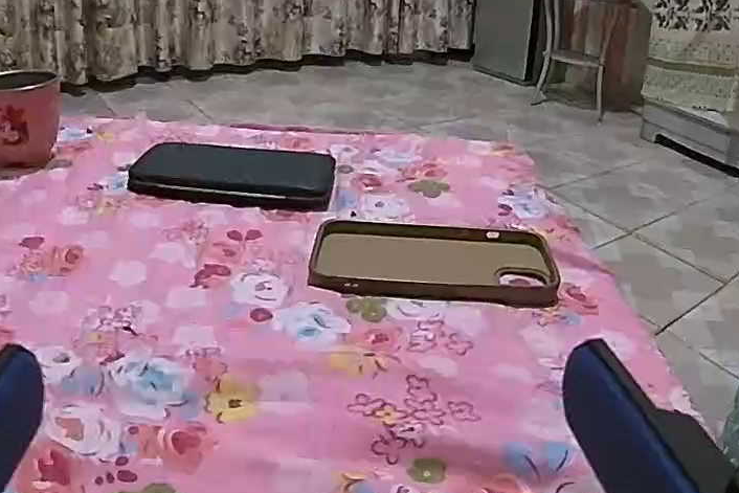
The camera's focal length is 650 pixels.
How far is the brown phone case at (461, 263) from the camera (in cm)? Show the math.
Real size ~ 15.5 cm
Edge pixels: (312, 253), (558, 270)
Size in pixels = sqrt((558 - 312)**2 + (270 - 253)**2) = 247 px
Depth = focal length * real size / size in pixels = 650 * 15.5 / 247 = 40.8 cm
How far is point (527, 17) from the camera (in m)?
2.767
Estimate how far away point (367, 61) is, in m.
3.105
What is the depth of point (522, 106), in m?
2.478
